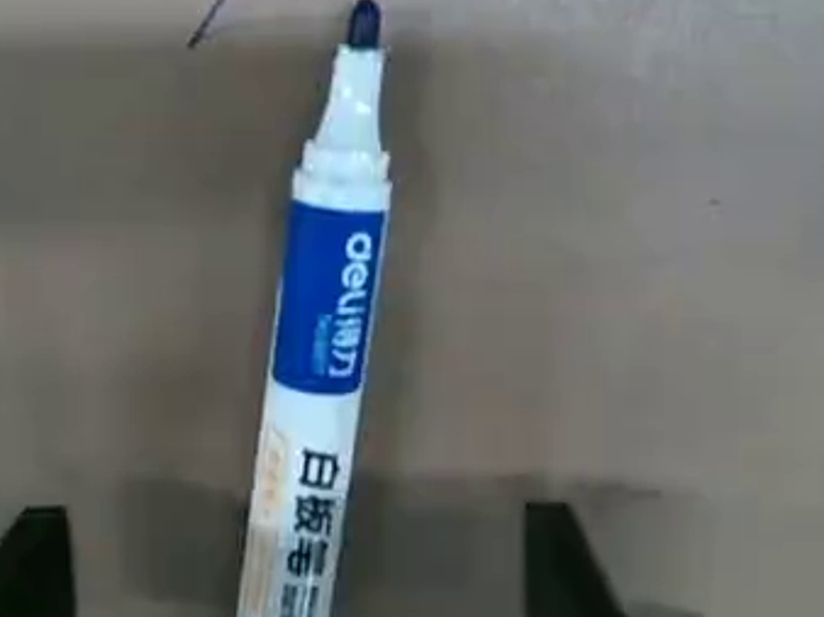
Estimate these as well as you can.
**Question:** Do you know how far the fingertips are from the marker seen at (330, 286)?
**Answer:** The marker is 4.5 cm away.

